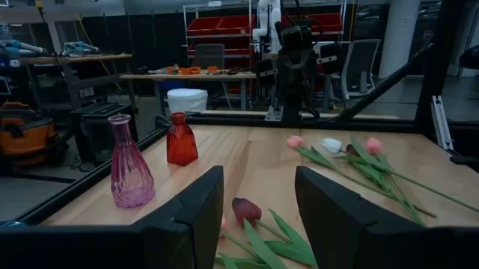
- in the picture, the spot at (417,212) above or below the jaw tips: below
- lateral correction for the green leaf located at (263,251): right
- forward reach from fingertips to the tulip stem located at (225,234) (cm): 17.9
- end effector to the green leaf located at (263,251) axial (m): 0.142
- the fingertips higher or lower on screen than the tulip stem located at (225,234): higher
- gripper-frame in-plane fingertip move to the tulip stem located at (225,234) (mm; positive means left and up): [33, -193]
